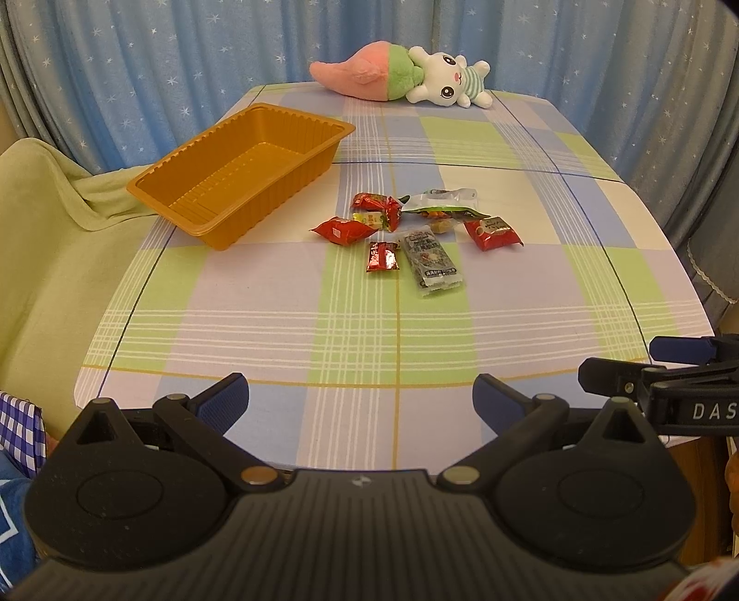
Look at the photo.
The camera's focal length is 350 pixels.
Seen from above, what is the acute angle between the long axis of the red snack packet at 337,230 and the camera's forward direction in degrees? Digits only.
78
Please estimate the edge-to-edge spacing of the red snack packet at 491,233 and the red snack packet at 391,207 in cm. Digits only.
7.7
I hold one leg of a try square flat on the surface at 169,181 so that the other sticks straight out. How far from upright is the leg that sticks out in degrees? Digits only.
76
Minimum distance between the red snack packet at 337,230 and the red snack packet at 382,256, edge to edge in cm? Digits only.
1.1
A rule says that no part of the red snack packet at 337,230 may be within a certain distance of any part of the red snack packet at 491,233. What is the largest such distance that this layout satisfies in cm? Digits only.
10.7
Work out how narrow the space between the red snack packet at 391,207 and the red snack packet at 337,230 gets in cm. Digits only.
2.7
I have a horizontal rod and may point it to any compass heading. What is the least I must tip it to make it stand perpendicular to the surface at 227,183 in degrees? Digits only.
89
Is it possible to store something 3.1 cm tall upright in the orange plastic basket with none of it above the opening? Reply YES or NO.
YES
